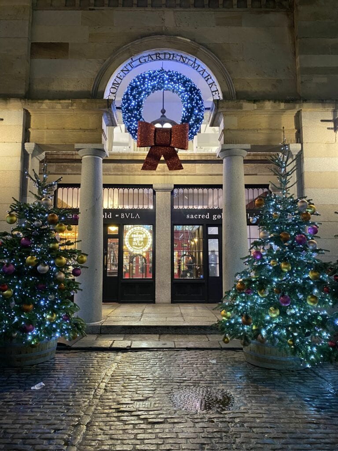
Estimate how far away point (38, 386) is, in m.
4.430
